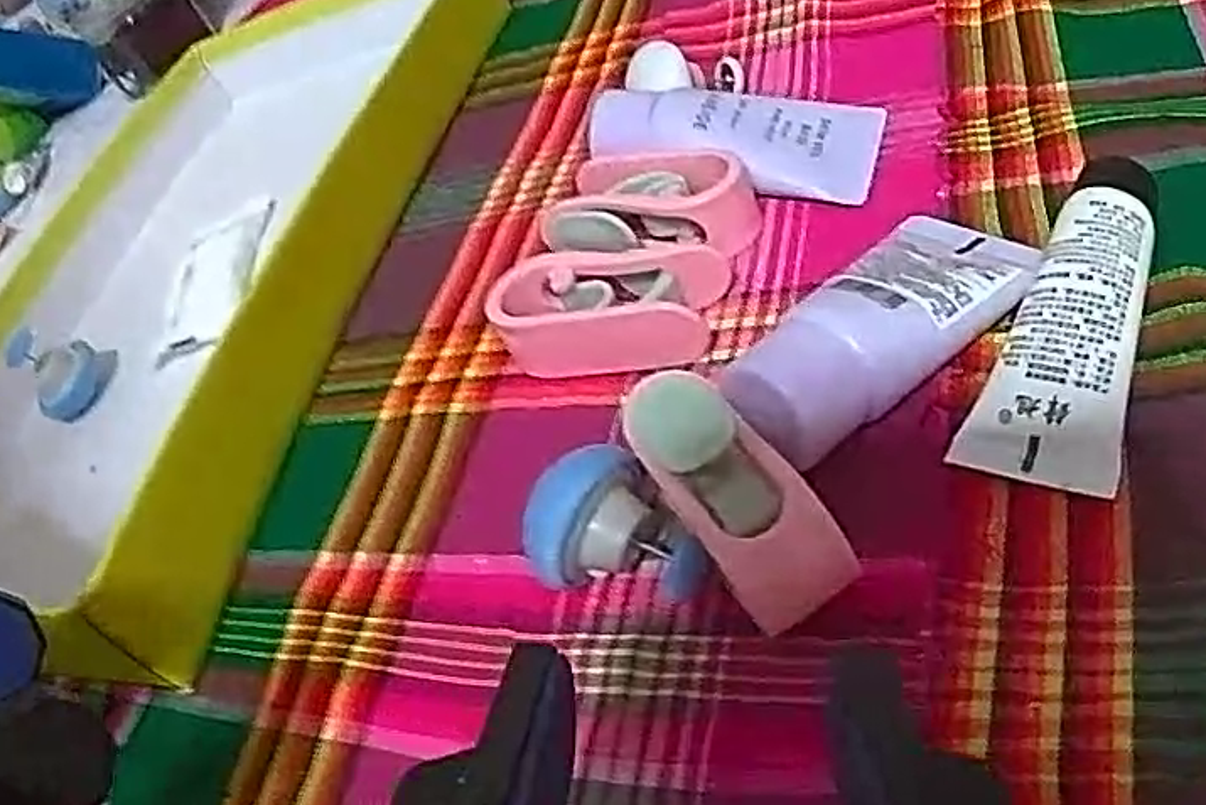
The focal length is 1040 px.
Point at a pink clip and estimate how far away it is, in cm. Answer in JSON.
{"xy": [795, 567], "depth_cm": 15.1}
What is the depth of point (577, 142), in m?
0.29
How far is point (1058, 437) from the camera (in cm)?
16.2
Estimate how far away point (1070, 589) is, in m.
0.15
